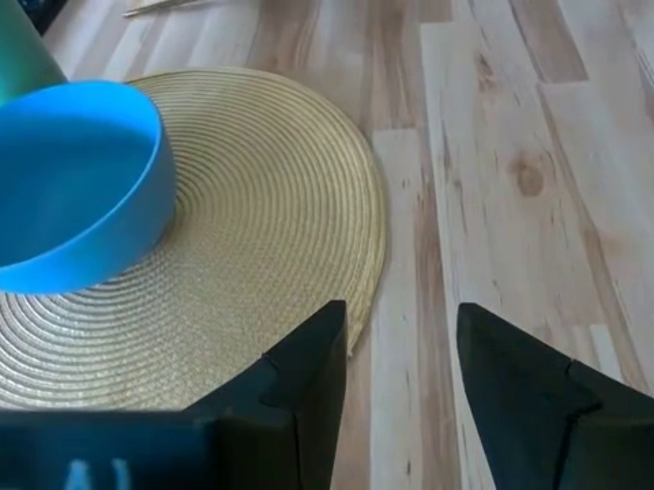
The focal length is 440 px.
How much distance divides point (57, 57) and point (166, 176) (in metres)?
0.315

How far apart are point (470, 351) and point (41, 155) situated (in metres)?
0.339

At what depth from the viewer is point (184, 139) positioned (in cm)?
37.1

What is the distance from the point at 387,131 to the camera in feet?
1.124

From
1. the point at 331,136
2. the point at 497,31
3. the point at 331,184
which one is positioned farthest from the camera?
the point at 497,31

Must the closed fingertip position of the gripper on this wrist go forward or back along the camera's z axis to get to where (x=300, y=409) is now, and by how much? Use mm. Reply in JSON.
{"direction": "back", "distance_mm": 49}

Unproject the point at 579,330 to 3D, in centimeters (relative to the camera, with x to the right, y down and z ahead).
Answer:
(14.0, 4.7, 23.1)

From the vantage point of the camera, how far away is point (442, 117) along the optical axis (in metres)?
0.342

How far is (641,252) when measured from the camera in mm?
249

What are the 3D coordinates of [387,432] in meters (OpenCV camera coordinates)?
(0.031, 0.095, 0.221)

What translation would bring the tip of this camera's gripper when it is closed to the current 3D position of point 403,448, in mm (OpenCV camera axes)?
(18, 81, 107)

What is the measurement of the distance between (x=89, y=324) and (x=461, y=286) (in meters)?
0.230

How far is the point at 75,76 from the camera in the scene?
1.498ft

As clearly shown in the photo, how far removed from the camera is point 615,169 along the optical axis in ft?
0.936

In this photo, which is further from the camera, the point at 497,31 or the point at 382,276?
the point at 497,31

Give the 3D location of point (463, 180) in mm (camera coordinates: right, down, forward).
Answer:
(96, -45, 303)

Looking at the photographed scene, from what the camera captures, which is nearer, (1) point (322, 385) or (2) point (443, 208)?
(1) point (322, 385)

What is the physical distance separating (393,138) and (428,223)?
8.6 cm

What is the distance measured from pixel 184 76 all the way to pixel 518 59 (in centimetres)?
30.1

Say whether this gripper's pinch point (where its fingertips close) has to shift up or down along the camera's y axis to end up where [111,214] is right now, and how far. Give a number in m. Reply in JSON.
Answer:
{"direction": "up", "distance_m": 0.036}

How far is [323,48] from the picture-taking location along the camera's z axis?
41.9 cm

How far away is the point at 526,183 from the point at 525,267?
0.068 m

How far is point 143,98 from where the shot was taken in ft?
0.938

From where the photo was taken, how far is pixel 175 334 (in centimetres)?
27.2

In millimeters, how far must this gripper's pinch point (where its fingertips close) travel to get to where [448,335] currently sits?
147

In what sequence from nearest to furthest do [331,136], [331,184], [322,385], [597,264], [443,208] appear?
[322,385]
[597,264]
[443,208]
[331,184]
[331,136]
